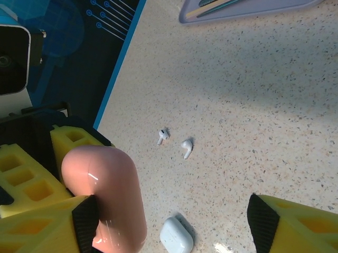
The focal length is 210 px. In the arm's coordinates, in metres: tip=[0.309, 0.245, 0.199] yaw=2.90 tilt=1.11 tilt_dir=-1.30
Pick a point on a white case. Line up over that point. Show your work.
White case: at (176, 235)
Going straight down, the gripper lands at: (302, 214)
Offset right in the image: about -0.167 m
Offset up in the image: about -0.023 m
Image right, in the arm's axes = (cos(yaw), sin(yaw)) = (cos(2.90), sin(2.90)) = (-0.971, 0.239)
Image up, in the arm's axes = (-sin(yaw), cos(yaw)) = (-0.239, -0.971)
Move = offset right * image right + offset up * image up = -0.167 * (-0.971, 0.239) + (-0.023) * (-0.239, -0.971) = (0.168, -0.018) m
New position = tip + move = (0.309, 0.245) + (0.168, -0.018) = (0.477, 0.227) m
Length of the move = sqrt(0.168^2 + (-0.018)^2) = 0.169 m
Lined up to begin with (within 0.02 m)? 0.169 >= 0.02, so no
